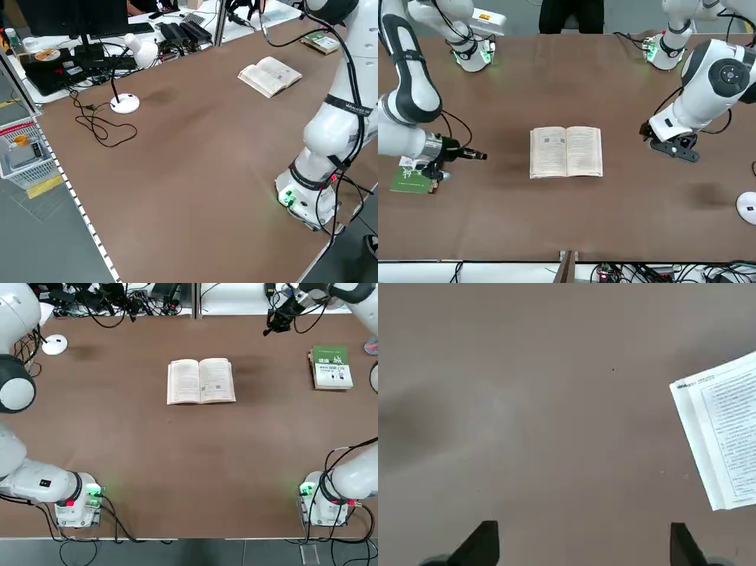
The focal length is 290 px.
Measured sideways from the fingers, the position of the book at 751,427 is 23.7 cm right.
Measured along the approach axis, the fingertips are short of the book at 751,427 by 30.8 cm.
